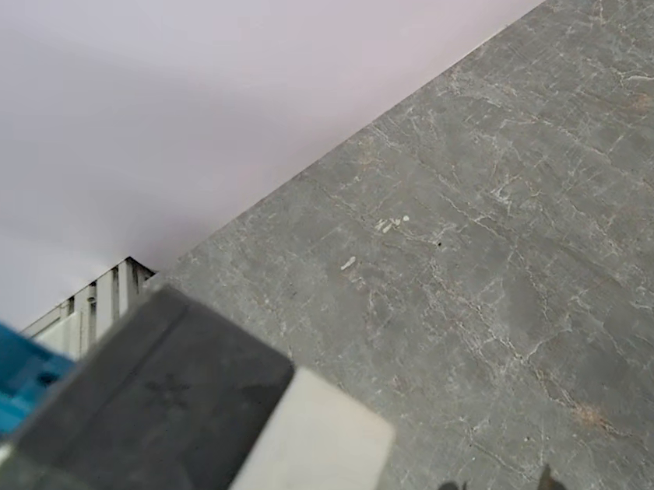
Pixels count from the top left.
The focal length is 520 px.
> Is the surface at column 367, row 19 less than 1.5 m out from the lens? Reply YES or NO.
YES
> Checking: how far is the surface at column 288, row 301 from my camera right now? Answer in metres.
0.551 m
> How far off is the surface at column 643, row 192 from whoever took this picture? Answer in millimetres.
380 mm
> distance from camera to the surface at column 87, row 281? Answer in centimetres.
73.7 cm
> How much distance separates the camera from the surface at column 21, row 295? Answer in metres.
0.731 m
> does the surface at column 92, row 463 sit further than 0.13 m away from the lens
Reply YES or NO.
NO
